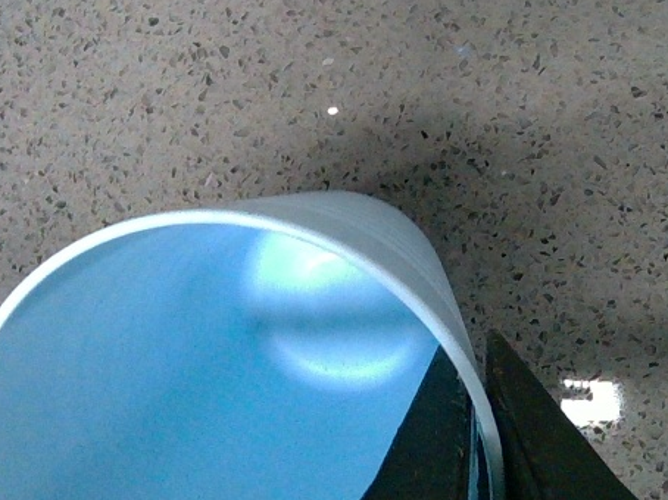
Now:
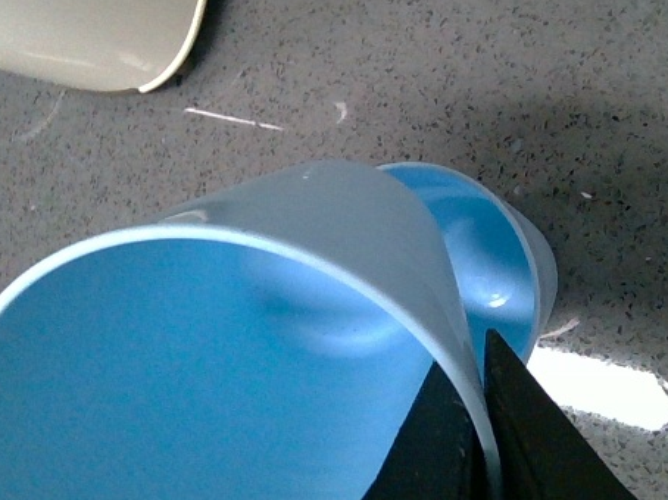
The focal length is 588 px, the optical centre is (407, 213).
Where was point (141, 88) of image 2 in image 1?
out of view
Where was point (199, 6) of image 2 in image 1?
out of view
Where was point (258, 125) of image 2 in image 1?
out of view
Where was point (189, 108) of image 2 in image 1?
out of view
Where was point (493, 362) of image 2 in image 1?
on the gripper
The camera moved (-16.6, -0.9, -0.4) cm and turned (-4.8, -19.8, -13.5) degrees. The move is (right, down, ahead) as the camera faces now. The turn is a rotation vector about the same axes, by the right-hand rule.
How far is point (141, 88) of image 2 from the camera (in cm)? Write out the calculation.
Same point in image 1: out of view, so can't triangulate
Depth by eye ≈ 30.0 cm
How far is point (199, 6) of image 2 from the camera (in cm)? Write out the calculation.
Same point in image 1: out of view, so can't triangulate
Depth by eye ≈ 29.1 cm
